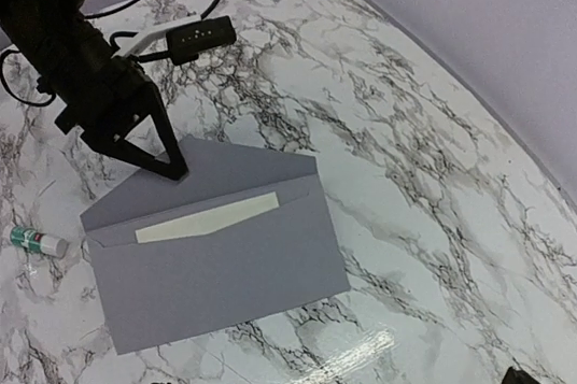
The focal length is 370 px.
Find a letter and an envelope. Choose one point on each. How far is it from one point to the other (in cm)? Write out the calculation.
Letter: pixel (209, 217), depth: about 31.1 cm
Envelope: pixel (224, 271), depth: about 31.0 cm
Offset in the image plane: about 4.8 cm
Depth offset = 31.1 - 31.0 = 0.1 cm
Total distance = sqrt(offset in the image plane^2 + depth offset^2) = sqrt(4.8^2 + 0.1^2) = 4.8 cm
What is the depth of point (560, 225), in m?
0.414
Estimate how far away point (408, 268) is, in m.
0.355
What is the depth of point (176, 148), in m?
0.277
